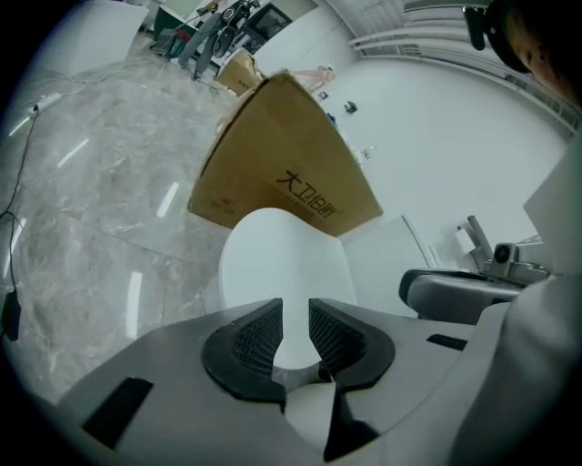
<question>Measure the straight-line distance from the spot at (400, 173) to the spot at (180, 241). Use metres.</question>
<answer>1.232 m</answer>
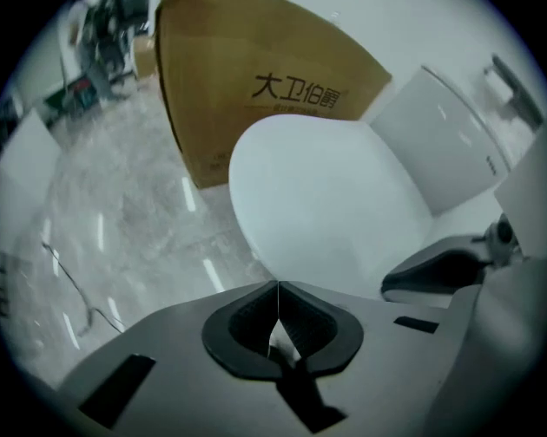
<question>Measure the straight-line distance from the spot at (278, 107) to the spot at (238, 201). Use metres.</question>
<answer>0.404 m</answer>
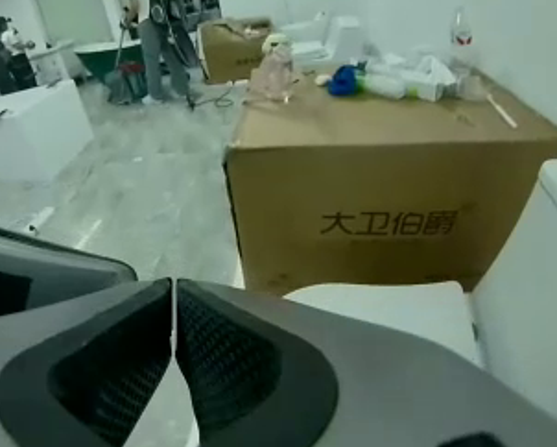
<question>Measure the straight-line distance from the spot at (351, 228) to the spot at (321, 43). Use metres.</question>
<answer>2.010 m</answer>
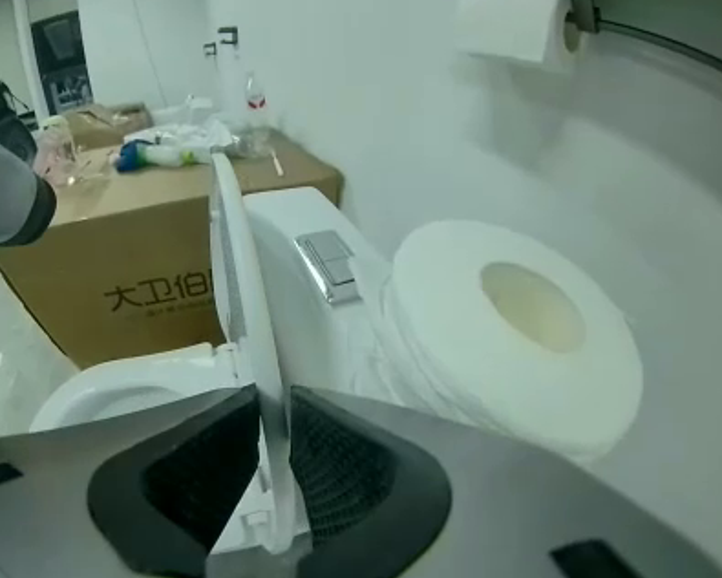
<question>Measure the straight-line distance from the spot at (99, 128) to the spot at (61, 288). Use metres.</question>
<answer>2.562 m</answer>
